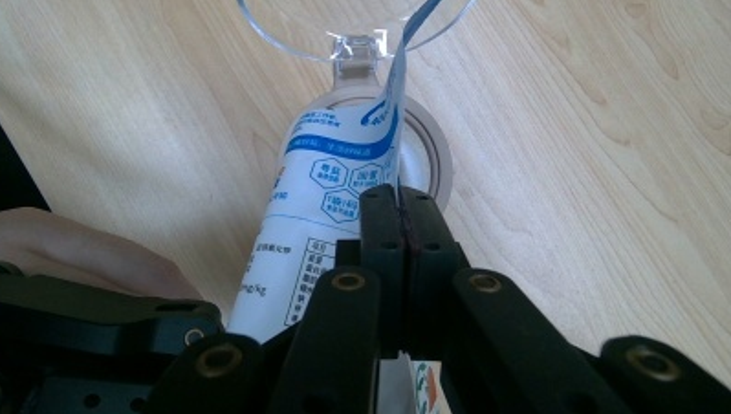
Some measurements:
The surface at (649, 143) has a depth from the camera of 11.2 inches.
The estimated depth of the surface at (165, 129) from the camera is 10.3 inches.
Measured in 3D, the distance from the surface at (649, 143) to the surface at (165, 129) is 13.2 inches.
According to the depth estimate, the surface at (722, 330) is 11.1 inches from the camera.
